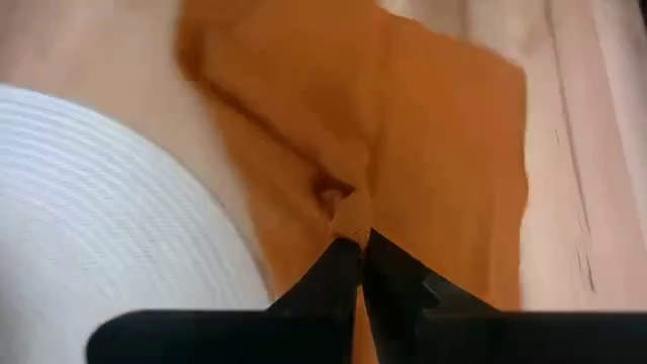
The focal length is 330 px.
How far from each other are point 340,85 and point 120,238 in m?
0.155

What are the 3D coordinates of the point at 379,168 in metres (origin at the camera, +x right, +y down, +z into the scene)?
(0.034, -0.010, 0.204)

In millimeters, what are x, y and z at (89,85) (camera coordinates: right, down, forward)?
(-139, -58, 191)

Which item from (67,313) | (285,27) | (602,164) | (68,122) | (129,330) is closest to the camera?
(129,330)

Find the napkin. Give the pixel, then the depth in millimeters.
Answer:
(425, 132), 213 millimeters

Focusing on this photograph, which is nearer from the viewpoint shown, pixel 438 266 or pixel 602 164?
pixel 438 266

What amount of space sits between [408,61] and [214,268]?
180 millimetres

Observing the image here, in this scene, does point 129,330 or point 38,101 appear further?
point 38,101

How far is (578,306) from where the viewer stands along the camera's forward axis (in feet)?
0.678

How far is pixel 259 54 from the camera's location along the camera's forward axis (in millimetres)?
208

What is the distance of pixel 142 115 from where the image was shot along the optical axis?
7.56 inches

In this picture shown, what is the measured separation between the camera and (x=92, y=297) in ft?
0.534

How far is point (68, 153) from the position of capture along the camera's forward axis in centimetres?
17.9

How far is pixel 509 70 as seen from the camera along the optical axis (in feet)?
0.779

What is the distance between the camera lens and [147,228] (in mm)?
176

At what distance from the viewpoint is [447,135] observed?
0.215 metres

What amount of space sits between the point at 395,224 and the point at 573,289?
0.413 feet

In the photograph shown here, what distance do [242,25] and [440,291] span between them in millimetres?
206
